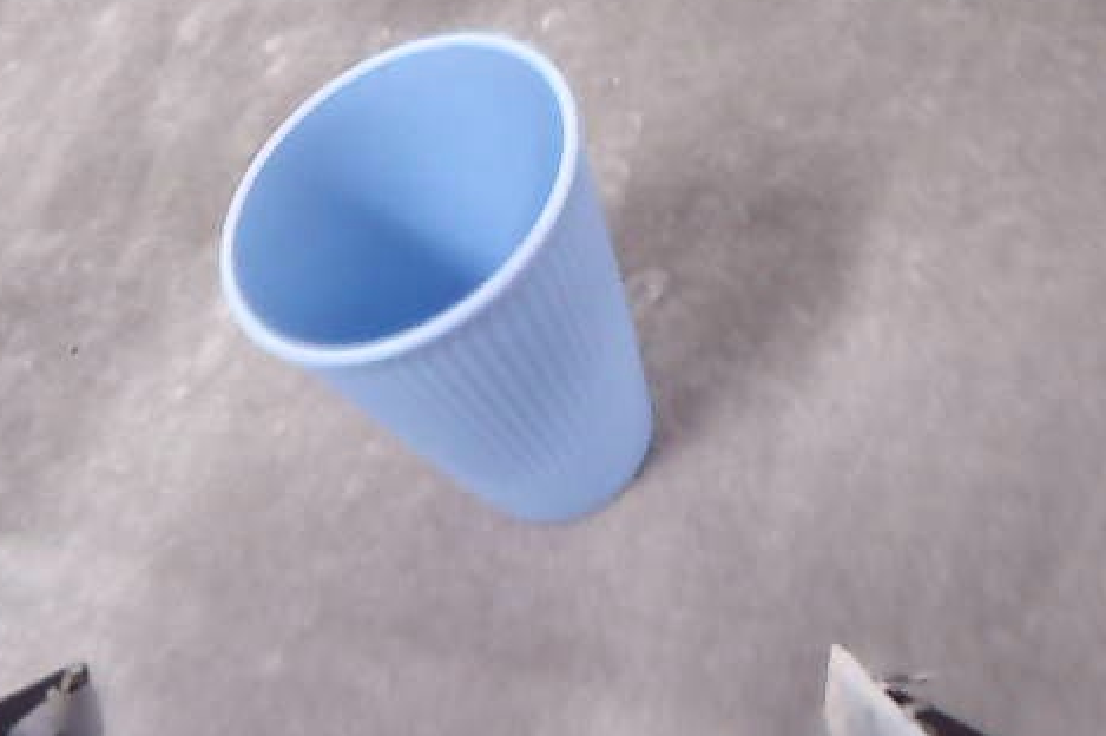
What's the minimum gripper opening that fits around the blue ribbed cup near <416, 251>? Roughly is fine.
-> 3 inches
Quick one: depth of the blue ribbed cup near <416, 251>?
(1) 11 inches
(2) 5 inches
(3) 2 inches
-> 1
